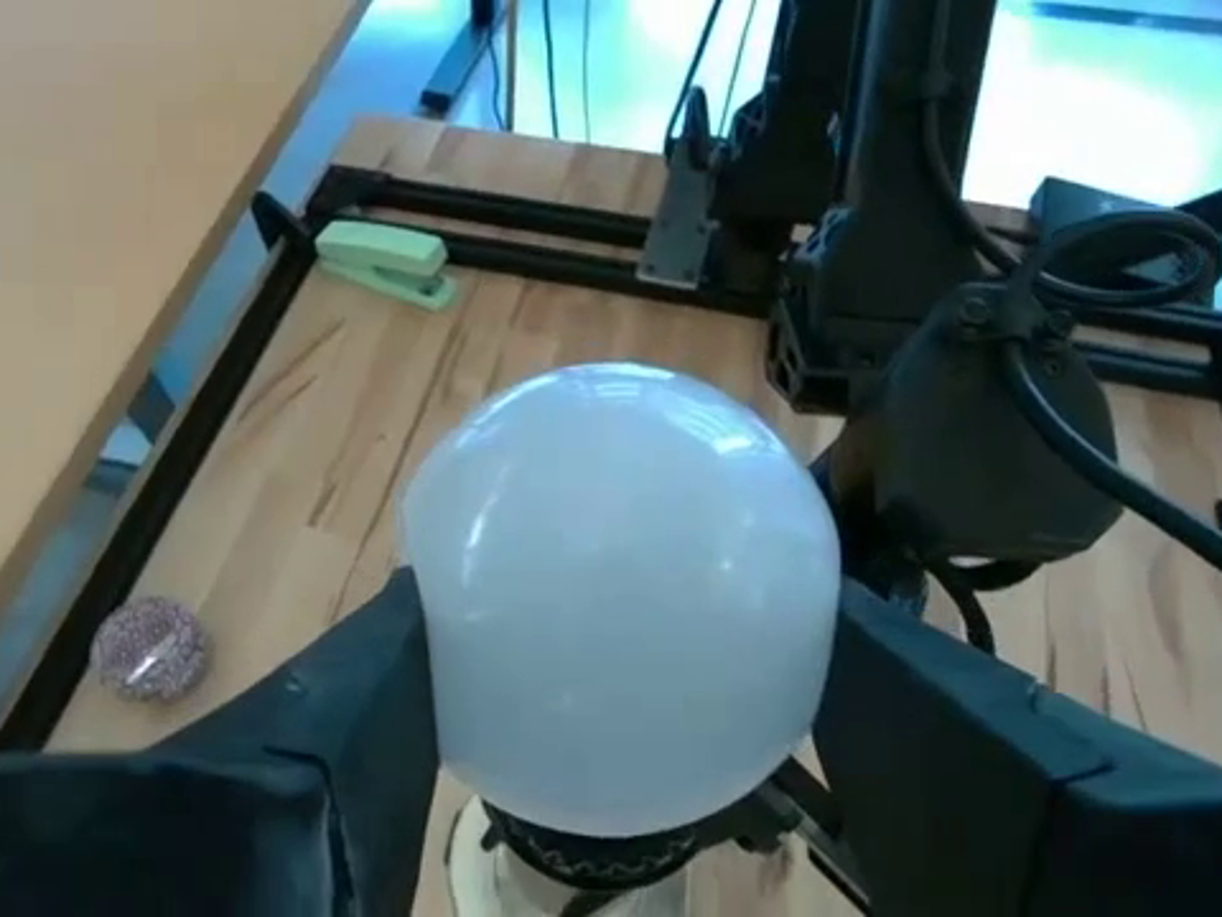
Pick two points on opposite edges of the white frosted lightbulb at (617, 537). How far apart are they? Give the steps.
Real span ≈ 5.6 cm
Edge pixels: (584, 366), (674, 826)
Span in pixels = √((674 - 584)² + (826 - 366)²) = 469 px
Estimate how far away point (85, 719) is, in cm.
51.7
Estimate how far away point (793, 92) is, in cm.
51.4
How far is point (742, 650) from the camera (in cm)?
8.9
